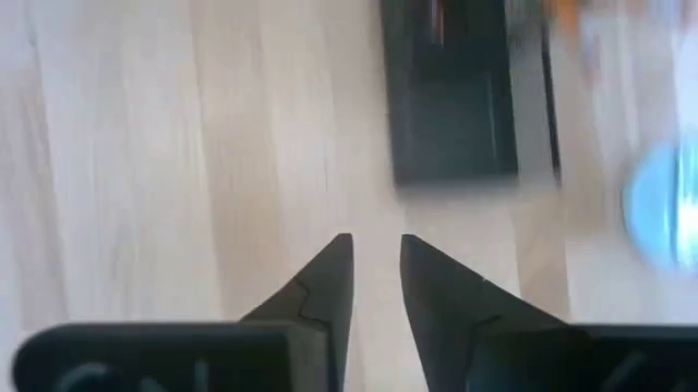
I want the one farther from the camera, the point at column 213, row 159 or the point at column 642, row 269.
The point at column 642, row 269
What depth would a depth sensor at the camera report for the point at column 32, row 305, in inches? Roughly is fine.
9 inches
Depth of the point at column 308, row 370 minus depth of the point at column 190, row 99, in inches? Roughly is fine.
-8 inches
